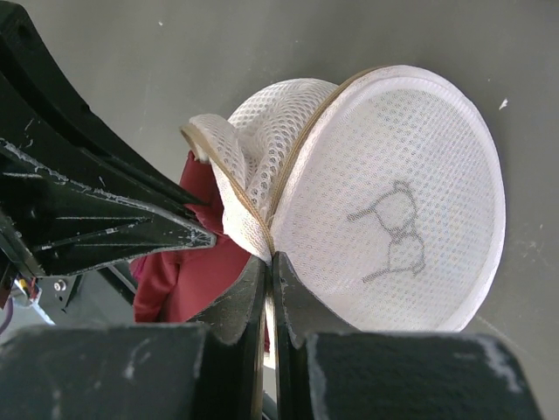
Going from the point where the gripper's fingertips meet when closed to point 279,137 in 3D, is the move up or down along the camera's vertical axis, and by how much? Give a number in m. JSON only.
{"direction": "up", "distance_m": 0.052}

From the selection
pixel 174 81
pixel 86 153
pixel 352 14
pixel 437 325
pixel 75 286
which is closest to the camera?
pixel 86 153

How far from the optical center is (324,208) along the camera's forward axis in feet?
0.52

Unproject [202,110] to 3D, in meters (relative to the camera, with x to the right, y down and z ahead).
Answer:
(-0.067, -0.088, 0.296)

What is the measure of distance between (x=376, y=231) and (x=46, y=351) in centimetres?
15.7

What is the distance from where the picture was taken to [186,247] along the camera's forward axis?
0.580 feet

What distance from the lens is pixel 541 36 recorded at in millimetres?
194

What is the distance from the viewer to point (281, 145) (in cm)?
14.5

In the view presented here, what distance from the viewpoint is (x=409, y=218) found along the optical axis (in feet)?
0.59

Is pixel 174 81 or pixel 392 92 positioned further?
pixel 174 81

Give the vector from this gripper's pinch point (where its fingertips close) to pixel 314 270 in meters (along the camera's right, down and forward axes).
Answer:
(0.020, 0.007, 0.012)

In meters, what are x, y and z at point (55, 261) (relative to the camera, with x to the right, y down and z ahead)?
(-0.101, 0.022, 0.153)

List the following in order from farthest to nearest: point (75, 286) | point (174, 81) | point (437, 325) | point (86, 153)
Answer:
point (75, 286) → point (174, 81) → point (437, 325) → point (86, 153)

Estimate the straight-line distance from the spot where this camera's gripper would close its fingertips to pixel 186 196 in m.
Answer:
0.05

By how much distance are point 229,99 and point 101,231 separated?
0.17m

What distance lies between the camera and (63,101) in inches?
4.94

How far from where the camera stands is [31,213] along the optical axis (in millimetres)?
134

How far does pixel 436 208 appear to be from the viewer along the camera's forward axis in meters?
0.18

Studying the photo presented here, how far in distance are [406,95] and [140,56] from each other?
25.5 centimetres

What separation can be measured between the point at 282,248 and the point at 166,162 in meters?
0.22

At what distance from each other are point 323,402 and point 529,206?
0.24 metres

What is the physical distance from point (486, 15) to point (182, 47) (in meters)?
0.23

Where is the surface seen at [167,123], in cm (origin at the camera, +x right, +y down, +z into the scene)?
(-10.3, -8.2, 31.4)

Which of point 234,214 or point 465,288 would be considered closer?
point 234,214

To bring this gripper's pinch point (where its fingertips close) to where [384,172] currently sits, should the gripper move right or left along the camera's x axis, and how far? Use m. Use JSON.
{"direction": "right", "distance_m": 0.056}

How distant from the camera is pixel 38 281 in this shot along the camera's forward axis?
1.408 ft

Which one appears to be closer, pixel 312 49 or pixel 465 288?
pixel 465 288
